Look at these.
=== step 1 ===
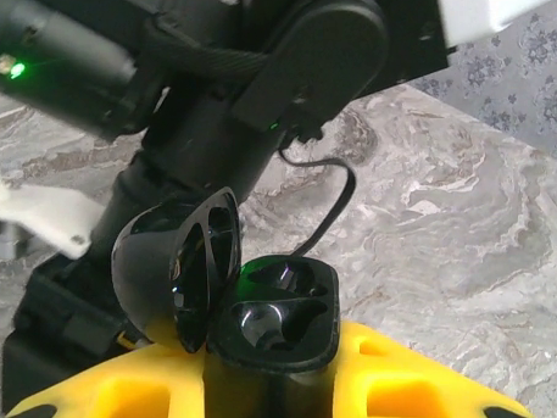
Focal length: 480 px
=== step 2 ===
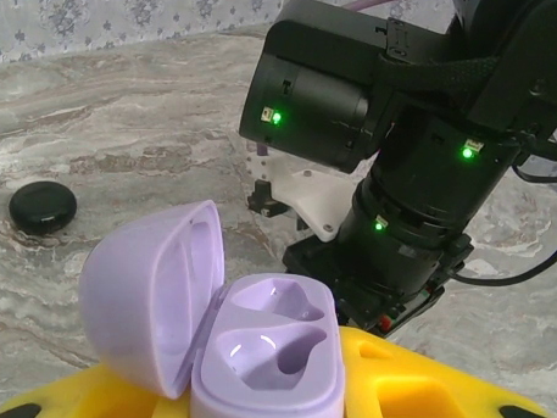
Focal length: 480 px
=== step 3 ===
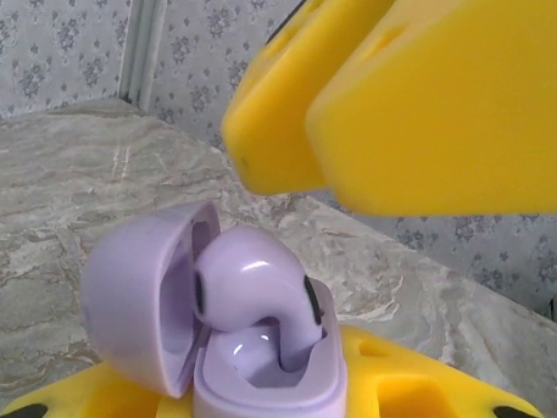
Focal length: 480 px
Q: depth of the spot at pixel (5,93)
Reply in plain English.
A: Looks like 62.6 centimetres.
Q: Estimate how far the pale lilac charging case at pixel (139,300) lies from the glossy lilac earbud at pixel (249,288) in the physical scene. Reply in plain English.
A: About 1.6 centimetres apart.
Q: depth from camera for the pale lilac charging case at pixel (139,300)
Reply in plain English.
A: I'd say 5.7 centimetres.
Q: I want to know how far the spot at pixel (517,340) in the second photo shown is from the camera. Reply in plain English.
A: 41.1 centimetres or so.
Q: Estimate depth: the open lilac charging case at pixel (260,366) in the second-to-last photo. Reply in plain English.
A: 7.5 centimetres or so.
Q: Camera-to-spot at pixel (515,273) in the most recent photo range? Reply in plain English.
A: That's 66.9 centimetres.
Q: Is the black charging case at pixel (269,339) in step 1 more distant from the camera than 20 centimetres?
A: No.
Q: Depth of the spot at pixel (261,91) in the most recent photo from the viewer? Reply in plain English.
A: I'd estimate 8.7 centimetres.
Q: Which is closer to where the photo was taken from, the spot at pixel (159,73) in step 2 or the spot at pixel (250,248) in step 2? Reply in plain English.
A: Pretty sure it's the spot at pixel (250,248) in step 2.
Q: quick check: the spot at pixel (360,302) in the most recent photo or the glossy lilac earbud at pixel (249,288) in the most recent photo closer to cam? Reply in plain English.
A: Closer: the glossy lilac earbud at pixel (249,288) in the most recent photo
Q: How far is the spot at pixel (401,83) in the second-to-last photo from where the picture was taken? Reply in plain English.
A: Looks like 19.8 centimetres.
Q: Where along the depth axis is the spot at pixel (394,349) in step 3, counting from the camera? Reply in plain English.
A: It's 8.0 centimetres away.
